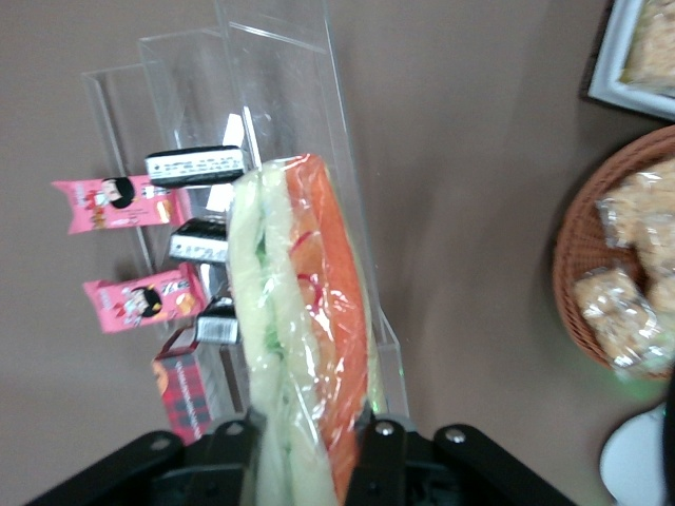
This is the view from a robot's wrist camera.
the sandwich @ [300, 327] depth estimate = 137 millimeters.
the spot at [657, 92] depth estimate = 411 millimeters.
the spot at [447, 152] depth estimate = 464 millimeters.
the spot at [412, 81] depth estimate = 447 millimeters.
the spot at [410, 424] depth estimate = 113 millimeters.
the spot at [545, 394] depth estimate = 532 millimeters.
